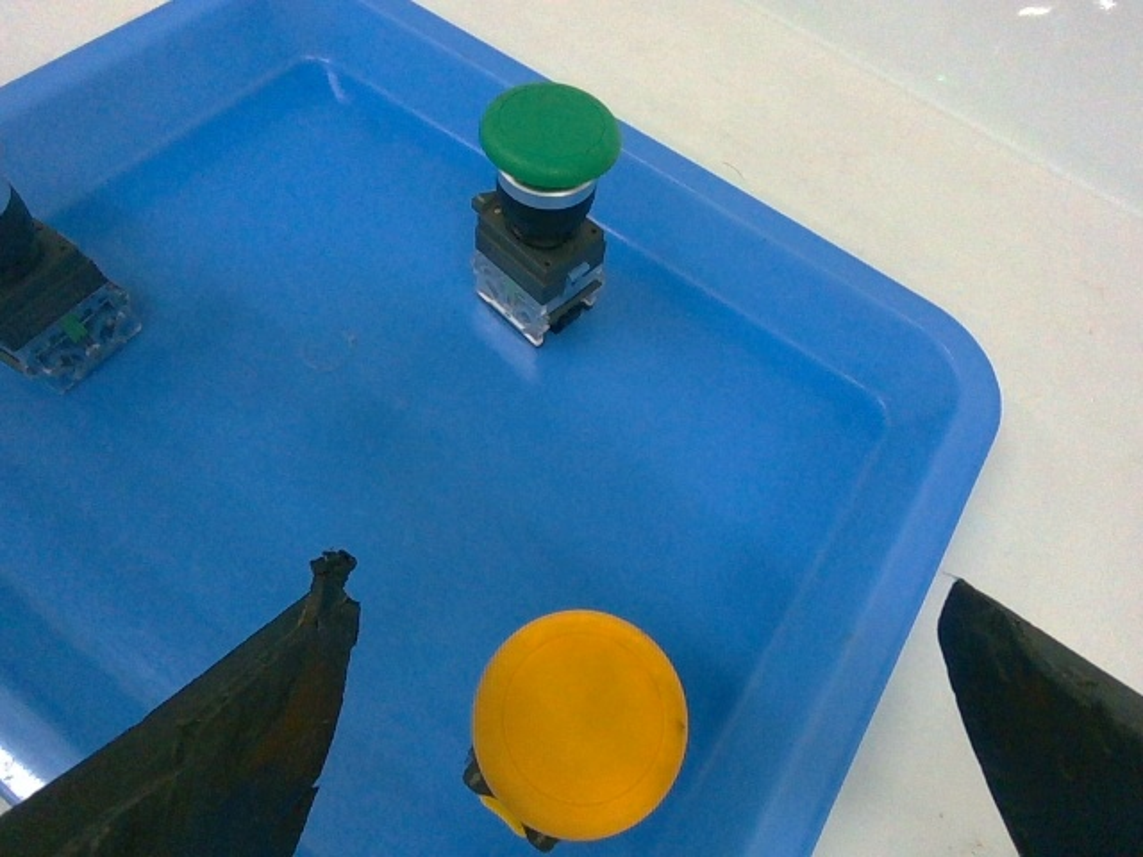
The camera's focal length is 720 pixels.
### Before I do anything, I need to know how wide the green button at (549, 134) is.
3.6 centimetres

